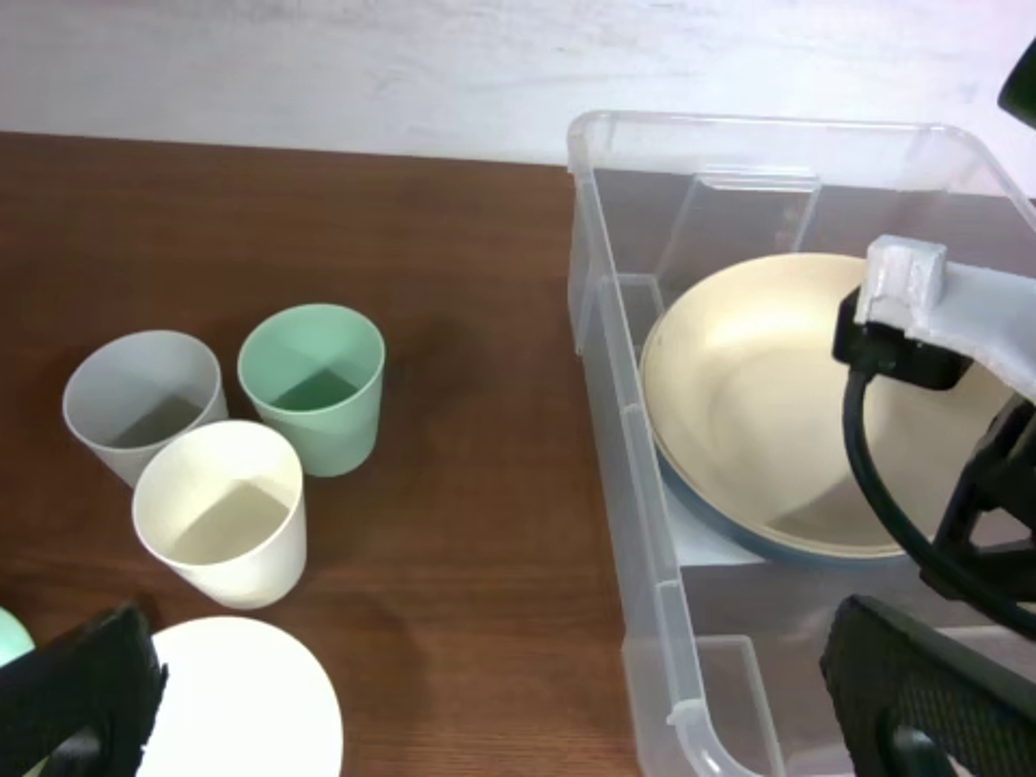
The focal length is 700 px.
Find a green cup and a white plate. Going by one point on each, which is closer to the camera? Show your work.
Green cup: pixel (314, 348), depth: about 41.4 cm
White plate: pixel (251, 711), depth: about 33.3 cm
Compare the depths: 33.3 < 41.4
Closer: white plate
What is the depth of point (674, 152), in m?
0.462
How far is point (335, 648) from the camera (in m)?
0.365
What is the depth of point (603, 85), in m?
0.578
